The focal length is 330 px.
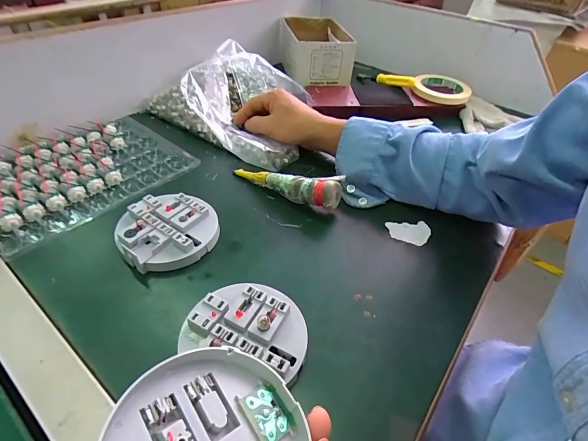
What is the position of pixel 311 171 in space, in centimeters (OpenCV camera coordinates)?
(2.5, -7.1, 48.0)

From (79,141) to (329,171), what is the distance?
1.152 feet

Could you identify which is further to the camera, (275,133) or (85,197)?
(275,133)

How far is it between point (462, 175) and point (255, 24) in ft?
1.797

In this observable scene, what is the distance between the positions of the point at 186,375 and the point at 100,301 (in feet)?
0.528

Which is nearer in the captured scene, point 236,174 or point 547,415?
point 547,415

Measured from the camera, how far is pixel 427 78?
0.646 meters

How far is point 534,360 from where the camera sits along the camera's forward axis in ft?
0.968

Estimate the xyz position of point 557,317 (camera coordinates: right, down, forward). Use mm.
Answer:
(210, 77, 259)

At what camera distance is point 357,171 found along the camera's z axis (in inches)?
16.38

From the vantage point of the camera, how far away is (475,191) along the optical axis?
1.202ft

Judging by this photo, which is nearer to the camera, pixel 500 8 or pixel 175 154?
pixel 175 154

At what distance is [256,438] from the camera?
0.186 m

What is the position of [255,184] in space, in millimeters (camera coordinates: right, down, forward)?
(-51, -48, 449)

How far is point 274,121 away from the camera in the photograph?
47.0 cm

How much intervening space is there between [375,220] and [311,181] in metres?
0.094

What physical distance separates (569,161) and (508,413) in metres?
0.220

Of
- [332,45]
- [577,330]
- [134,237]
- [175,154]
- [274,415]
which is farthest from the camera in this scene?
[332,45]

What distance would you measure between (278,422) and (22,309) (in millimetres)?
251

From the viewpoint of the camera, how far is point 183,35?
611 millimetres

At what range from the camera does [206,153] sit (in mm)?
488

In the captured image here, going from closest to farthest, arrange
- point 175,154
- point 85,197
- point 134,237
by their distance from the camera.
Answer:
point 134,237
point 85,197
point 175,154

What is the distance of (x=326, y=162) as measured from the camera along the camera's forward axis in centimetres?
49.6
